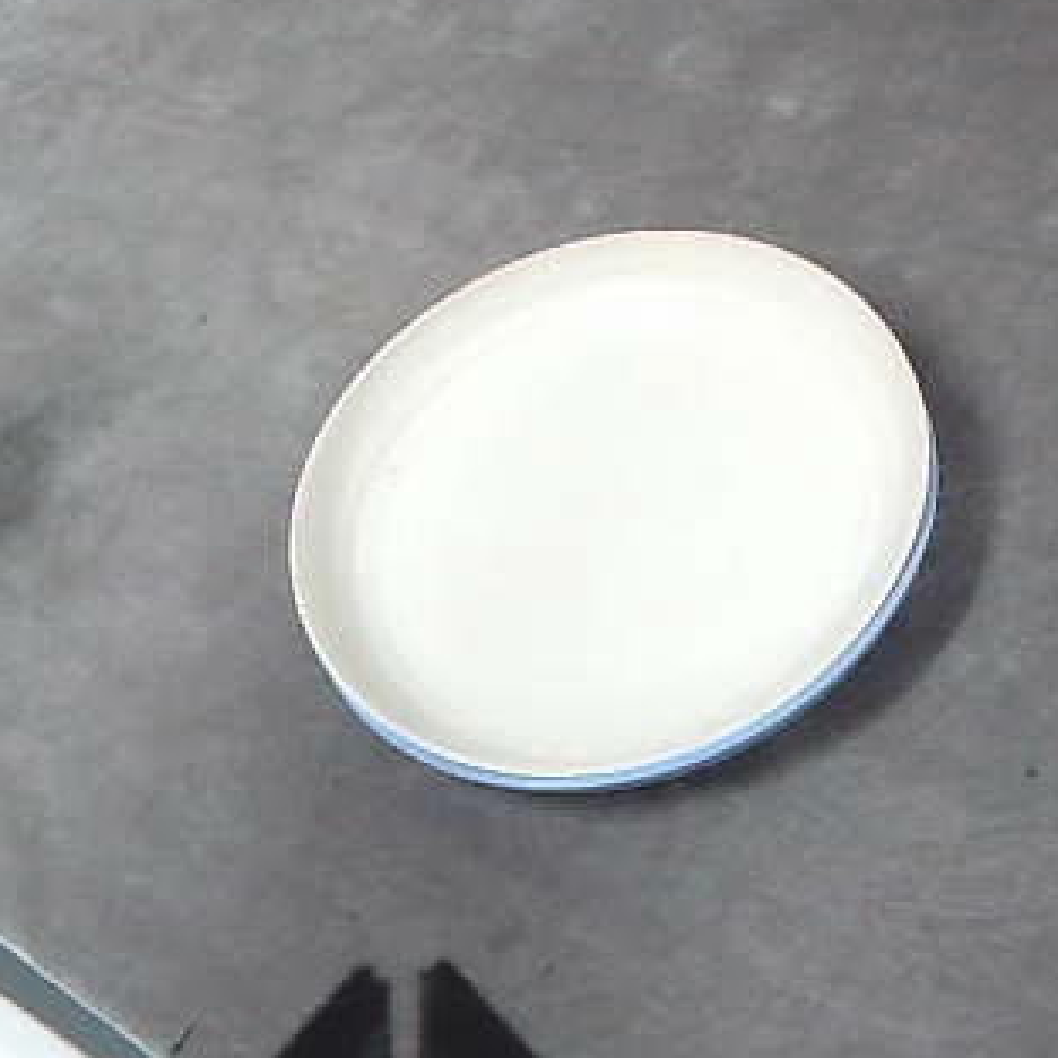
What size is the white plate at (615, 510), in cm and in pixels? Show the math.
Real size ~ 19.8 cm
Opposite edges: (313, 640), (915, 382)
Size in the image = sqrt((915 - 313)**2 + (640 - 382)**2) = 655 px
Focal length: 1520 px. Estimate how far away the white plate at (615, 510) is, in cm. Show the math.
Distance = focal length * real size / size in the image = 1520 * 19.8 / 655 = 45.9 cm
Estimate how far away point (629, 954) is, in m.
0.42
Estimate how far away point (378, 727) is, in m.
0.46
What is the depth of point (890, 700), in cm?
42.8
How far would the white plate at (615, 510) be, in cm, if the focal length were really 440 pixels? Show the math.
Distance = focal length * real size / size in the image = 440 * 19.8 / 655 = 13.3 cm
